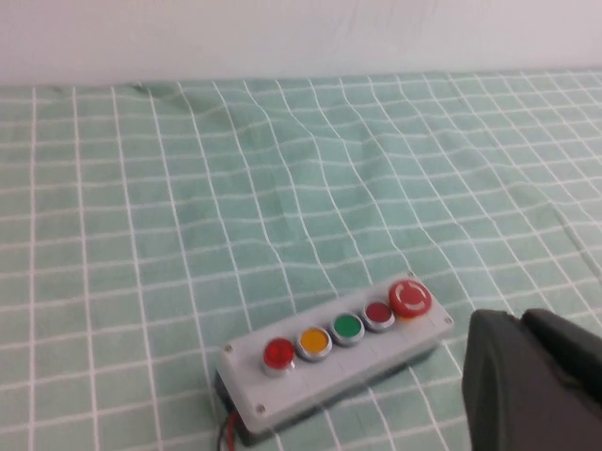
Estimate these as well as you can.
| the button at 410,300 width (real) | 3.7 cm |
| depth of the button at 410,300 | 48.7 cm |
